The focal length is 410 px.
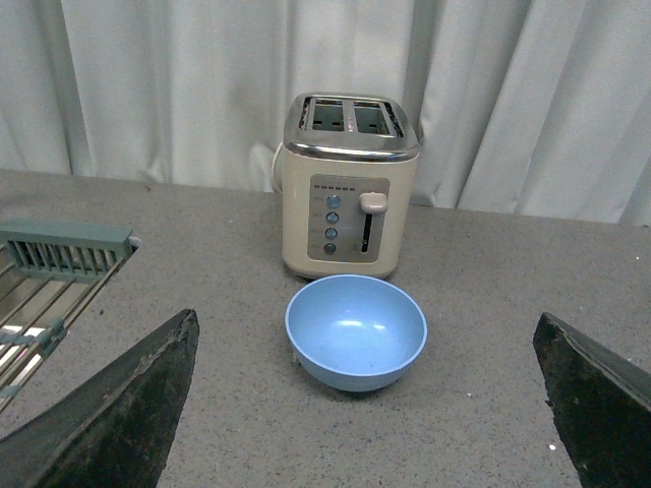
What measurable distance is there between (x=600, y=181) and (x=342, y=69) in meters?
0.461

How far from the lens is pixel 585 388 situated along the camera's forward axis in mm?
81

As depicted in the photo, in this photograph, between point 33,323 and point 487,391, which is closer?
point 487,391

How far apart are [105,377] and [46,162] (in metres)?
0.851

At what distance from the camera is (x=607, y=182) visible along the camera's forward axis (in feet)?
2.177

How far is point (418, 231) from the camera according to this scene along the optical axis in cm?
65.3

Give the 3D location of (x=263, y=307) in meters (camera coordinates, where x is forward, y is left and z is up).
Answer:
(0.480, 0.072, -0.068)

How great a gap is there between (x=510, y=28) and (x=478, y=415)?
513 millimetres

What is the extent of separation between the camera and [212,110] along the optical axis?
2.189ft

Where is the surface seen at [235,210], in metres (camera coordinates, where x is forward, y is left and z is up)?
(0.678, 0.150, 0.065)

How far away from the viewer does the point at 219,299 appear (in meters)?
0.486

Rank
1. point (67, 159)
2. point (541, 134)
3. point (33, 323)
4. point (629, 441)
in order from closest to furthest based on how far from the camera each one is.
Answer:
point (629, 441), point (33, 323), point (541, 134), point (67, 159)

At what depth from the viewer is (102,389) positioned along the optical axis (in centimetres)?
7.0

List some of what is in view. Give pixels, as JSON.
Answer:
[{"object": "wire rack", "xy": [45, 281]}]

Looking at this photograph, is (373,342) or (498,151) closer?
(373,342)

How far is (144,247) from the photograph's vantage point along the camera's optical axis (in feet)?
1.888

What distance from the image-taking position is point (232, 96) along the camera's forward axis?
648 millimetres

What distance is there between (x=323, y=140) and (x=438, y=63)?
0.854ft
